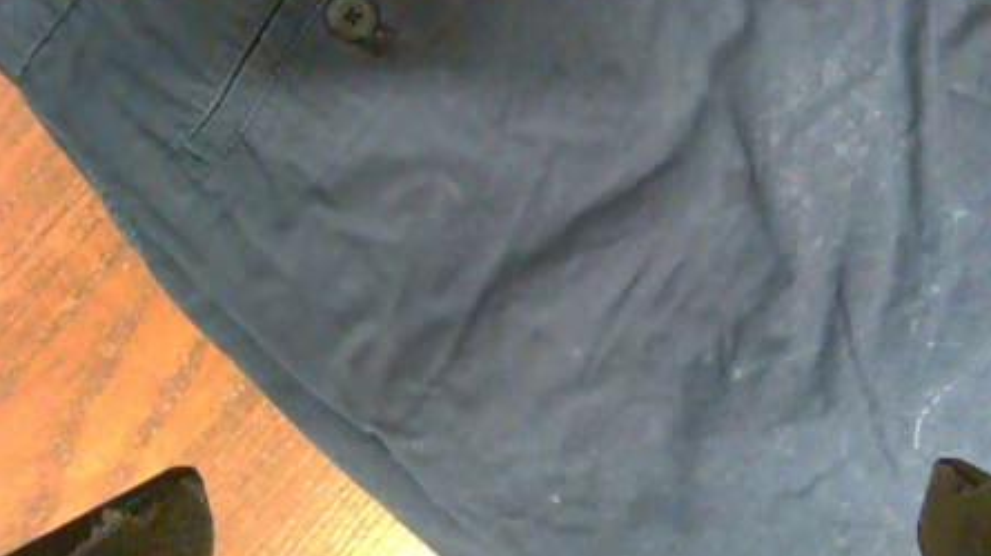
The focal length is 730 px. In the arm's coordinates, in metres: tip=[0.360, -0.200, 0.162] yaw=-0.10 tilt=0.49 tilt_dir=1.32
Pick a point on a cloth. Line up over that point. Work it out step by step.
Cloth: pixel (682, 214)
Going straight down, the gripper lands at: (524, 386)
Offset right in the image ≈ 0.053 m
Offset up in the image ≈ 0.059 m
Image right, in the arm's axes = (cos(yaw), sin(yaw)) = (cos(-0.10), sin(-0.10)) = (0.995, -0.100)
Image up, in the arm's axes = (-sin(yaw), cos(yaw)) = (0.100, 0.995)
Move = offset right × image right + offset up × image up = 0.053 × (0.995, -0.100) + 0.059 × (0.100, 0.995) = (0.059, 0.053) m
New position = tip + move = (0.360, -0.200) + (0.059, 0.053) = (0.419, -0.147) m
Length of the move = √(0.059² + 0.053²) = 0.079 m
Lined up to begin with (within 0.02 m)? 0.079 ≥ 0.02, so no
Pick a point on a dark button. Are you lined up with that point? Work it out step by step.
Dark button: pixel (350, 7)
Going straight down, the gripper lands at: (524, 386)
Offset right in the image ≈ -0.058 m
Offset up in the image ≈ 0.124 m
Image right, in the arm's axes = (cos(yaw), sin(yaw)) = (cos(-0.10), sin(-0.10)) = (0.995, -0.100)
Image up, in the arm's axes = (-sin(yaw), cos(yaw)) = (0.100, 0.995)
Move = offset right × image right + offset up × image up = -0.058 × (0.995, -0.100) + 0.124 × (0.100, 0.995) = (-0.045, 0.129) m
New position = tip + move = (0.360, -0.200) + (-0.045, 0.129) = (0.315, -0.071) m
Length of the move = √((-0.045)² + 0.129²) = 0.137 m
Lined up (within 0.02 m)? 0.137 ≥ 0.02, so no
